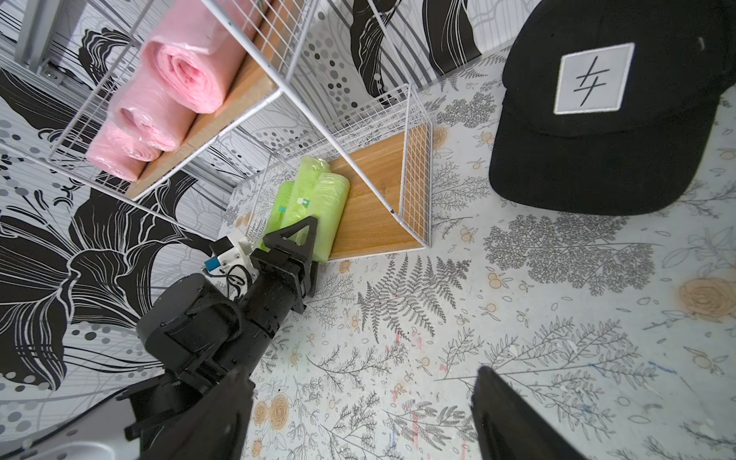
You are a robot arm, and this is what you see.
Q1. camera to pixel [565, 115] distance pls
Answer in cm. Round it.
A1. 27 centimeters.

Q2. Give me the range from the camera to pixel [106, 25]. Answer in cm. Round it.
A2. 44 centimeters.

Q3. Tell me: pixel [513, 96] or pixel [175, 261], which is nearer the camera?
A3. Pixel [513, 96].

